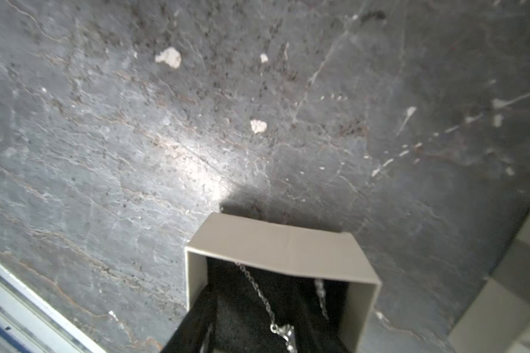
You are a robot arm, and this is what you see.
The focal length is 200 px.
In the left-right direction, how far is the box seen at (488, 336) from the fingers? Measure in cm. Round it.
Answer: 11 cm right, more or less.
